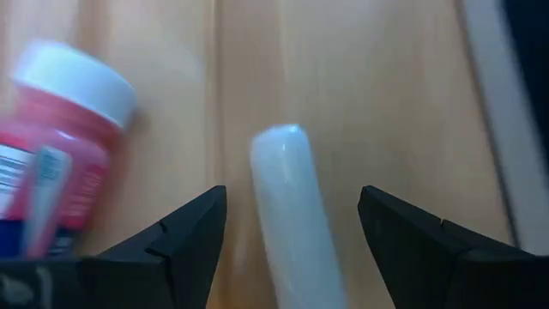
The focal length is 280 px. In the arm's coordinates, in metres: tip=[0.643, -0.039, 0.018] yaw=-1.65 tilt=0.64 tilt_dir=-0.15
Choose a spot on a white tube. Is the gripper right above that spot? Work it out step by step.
White tube: at (287, 206)
Where the gripper would land: (298, 204)
Error right in the picture ≈ -0.004 m
Error up in the picture ≈ -0.001 m
Picture right, in the arm's axes = (cos(yaw), sin(yaw)) = (cos(-1.65), sin(-1.65)) = (-0.079, -0.997)
Picture up, in the arm's axes = (-sin(yaw), cos(yaw)) = (0.997, -0.079)
Move = error right × picture right + error up × picture up = -0.004 × (-0.079, -0.997) + (-0.001) × (0.997, -0.079) = (-0.001, 0.004) m
Goal = tip + move = (0.643, -0.039) + (-0.001, 0.004) = (0.642, -0.035) m
Distance to move = √((-0.001)² + 0.004²) = 0.004 m
Lined up (within 0.02 m)? 0.004 < 0.02, so yes
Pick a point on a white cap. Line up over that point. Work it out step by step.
White cap: at (75, 81)
Where the gripper would land: (298, 204)
Error right in the picture ≈ -0.081 m
Error up in the picture ≈ 0.039 m
Picture right, in the arm's axes = (cos(yaw), sin(yaw)) = (cos(-1.65), sin(-1.65)) = (-0.079, -0.997)
Picture up, in the arm's axes = (-sin(yaw), cos(yaw)) = (0.997, -0.079)
Move = error right × picture right + error up × picture up = -0.081 × (-0.079, -0.997) + 0.039 × (0.997, -0.079) = (0.045, 0.078) m
Goal = tip + move = (0.643, -0.039) + (0.045, 0.078) = (0.688, 0.039) m
Distance to move = √(0.045² + 0.078²) = 0.090 m
Lined up before moving (within 0.02 m)? 0.090 ≥ 0.02, so no
